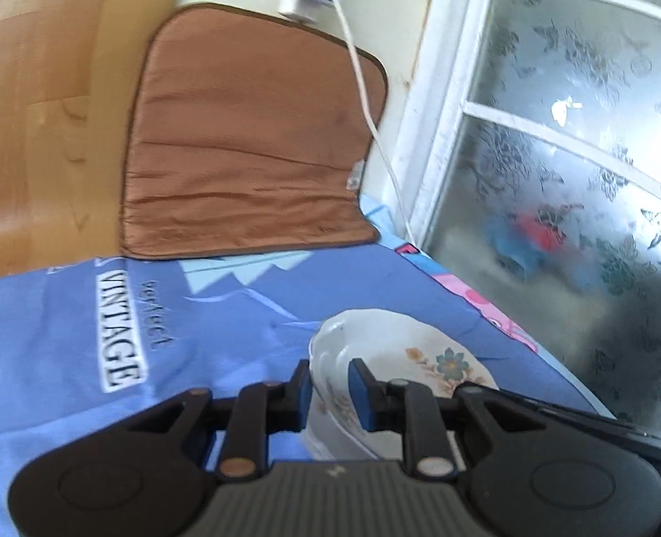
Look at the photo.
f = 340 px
Is the brown cushion at x=247, y=147 or is the spot at x=525, y=460 the farther one from the camera? The brown cushion at x=247, y=147
How far does the spot at x=257, y=14 sit from the spot at x=364, y=287, in centimetres? 36.1 cm
distance from camera to the blue bedsheet at x=59, y=340, in centimetres? 19.9 cm
Quick one: depth of the spot at x=385, y=416, in centimetres? 9.5 cm
Can you estimate how far the brown cushion at x=247, y=147 is from the blue bedsheet at x=59, y=340, in centimetres? 32.1 cm
Out of the spot at x=430, y=15 and the spot at x=257, y=14, which is closer in? The spot at x=257, y=14
What is the true 3D distance from the spot at x=385, y=416 to the spot at x=201, y=96, in centimetres? 39.2 cm
